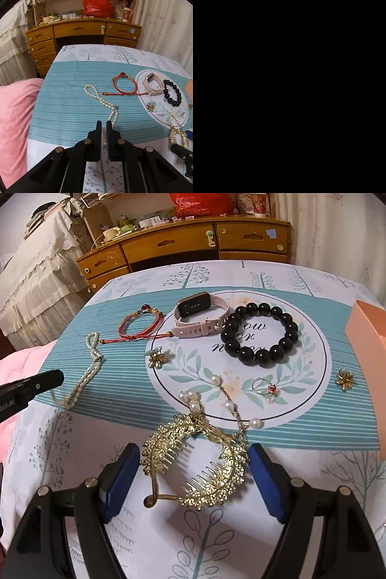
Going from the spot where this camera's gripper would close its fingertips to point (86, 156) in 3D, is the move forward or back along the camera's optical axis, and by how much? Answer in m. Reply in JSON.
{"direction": "back", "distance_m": 0.066}

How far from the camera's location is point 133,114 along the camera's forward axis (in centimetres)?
16.3

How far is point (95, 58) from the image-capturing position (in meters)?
0.27

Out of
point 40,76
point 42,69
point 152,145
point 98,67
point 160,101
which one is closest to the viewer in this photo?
point 152,145

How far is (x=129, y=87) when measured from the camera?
205 millimetres

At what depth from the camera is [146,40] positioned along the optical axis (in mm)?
620

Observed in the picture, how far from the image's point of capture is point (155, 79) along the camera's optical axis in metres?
0.22

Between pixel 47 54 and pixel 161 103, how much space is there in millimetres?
1056

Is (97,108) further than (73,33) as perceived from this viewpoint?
No

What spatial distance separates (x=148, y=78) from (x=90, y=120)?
0.18 metres

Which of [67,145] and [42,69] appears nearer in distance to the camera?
[67,145]

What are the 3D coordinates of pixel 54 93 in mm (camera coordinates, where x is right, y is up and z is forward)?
(-92, 7, 186)

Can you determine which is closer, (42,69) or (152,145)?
(152,145)

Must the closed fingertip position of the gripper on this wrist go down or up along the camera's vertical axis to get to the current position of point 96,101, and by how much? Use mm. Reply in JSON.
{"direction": "up", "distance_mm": 32}

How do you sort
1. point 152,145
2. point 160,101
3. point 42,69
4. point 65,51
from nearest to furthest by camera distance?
1. point 152,145
2. point 160,101
3. point 65,51
4. point 42,69

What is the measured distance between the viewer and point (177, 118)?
0.15 metres

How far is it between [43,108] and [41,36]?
89.7 centimetres

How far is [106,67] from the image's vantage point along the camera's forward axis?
9.58 inches

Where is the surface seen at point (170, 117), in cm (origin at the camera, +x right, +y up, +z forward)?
(17.2, -4.8, 15.8)

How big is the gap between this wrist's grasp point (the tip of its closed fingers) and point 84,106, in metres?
0.06

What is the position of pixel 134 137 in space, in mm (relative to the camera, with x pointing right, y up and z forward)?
(65, -71, 138)

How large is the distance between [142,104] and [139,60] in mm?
189

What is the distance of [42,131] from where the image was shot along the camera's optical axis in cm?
13.7

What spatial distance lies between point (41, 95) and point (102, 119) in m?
0.15

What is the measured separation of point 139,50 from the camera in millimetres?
343

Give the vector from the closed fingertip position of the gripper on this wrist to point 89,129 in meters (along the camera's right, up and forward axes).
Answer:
(-0.020, -0.014, 0.017)

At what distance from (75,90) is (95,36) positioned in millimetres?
773
